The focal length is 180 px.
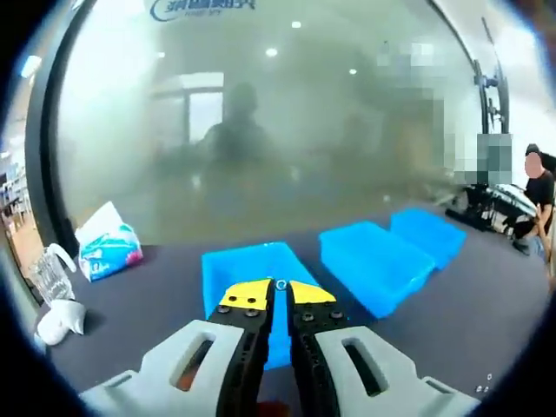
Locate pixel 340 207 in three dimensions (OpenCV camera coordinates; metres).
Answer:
(0.143, 0.015, 0.455)

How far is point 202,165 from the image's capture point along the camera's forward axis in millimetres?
312

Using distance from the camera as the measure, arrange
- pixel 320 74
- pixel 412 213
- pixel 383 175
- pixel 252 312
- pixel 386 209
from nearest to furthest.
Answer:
pixel 252 312 < pixel 320 74 < pixel 412 213 < pixel 383 175 < pixel 386 209

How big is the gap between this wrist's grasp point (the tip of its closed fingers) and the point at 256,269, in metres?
0.125

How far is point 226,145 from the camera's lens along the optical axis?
0.316 m

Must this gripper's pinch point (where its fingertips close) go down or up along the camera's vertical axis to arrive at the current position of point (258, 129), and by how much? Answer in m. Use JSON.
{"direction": "up", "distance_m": 0.186}

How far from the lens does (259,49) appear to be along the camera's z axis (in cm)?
26.9

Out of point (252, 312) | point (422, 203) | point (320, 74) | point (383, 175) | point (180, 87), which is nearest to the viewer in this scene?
point (252, 312)

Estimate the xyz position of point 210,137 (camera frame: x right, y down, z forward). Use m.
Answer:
(-0.132, -0.115, 0.301)

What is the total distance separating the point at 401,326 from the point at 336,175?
13.57 inches

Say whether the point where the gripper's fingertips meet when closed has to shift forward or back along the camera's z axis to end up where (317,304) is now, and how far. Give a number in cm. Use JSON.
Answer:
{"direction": "back", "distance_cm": 4.7}

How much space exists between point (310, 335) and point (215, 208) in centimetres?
32.8

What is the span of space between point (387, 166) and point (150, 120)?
597mm

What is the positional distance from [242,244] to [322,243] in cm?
15.9

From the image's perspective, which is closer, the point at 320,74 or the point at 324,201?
the point at 320,74

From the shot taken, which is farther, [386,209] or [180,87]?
[386,209]

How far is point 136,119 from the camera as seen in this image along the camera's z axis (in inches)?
9.22

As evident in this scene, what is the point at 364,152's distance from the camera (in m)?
0.429

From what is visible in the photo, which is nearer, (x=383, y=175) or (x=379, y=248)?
(x=379, y=248)

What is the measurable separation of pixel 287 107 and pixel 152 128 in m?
0.264

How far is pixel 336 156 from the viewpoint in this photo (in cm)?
40.5

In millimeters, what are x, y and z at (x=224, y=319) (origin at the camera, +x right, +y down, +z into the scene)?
(-24, 49, 62)

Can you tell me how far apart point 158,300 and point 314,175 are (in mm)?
377

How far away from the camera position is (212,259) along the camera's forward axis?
217 mm

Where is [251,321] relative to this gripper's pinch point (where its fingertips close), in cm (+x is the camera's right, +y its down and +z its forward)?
(-1.1, -0.1, -6.2)

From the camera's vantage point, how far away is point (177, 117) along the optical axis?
0.266 meters

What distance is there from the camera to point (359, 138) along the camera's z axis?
1.350 ft
